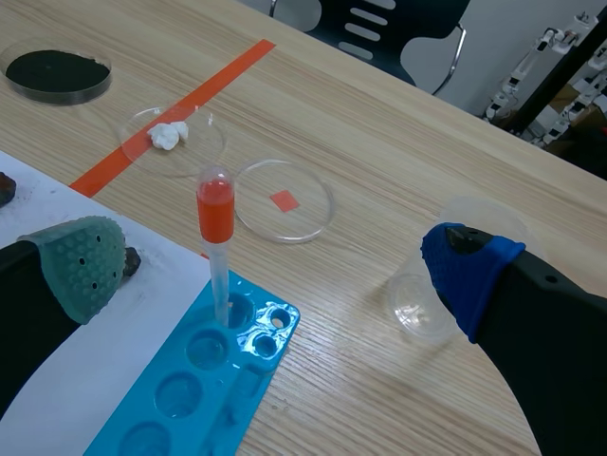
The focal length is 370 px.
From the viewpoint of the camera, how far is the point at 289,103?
0.419 m

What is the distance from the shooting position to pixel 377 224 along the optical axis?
34.7 centimetres

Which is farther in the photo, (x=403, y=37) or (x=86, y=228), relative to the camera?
(x=403, y=37)

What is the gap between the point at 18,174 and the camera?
0.277 m

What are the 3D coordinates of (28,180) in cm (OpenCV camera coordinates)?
(-21.2, -3.5, 27.6)

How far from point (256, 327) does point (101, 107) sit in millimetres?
278

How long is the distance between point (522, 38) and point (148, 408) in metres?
1.868

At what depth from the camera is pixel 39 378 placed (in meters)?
0.207

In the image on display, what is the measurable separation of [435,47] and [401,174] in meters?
1.411

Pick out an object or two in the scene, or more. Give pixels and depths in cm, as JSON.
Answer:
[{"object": "dropper", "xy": [215, 205], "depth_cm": 11.9}, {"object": "blue rack", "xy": [181, 385], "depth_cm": 16.2}]

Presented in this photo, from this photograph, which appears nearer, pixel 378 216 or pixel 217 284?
pixel 217 284

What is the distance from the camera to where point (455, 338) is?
296 mm

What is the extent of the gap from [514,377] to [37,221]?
0.300m

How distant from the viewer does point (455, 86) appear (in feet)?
5.724

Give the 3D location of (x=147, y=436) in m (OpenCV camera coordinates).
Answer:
(-0.065, 0.085, 0.148)

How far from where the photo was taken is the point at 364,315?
0.287 m

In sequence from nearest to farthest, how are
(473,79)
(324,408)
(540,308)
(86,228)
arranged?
(540,308)
(86,228)
(324,408)
(473,79)

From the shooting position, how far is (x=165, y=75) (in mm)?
391
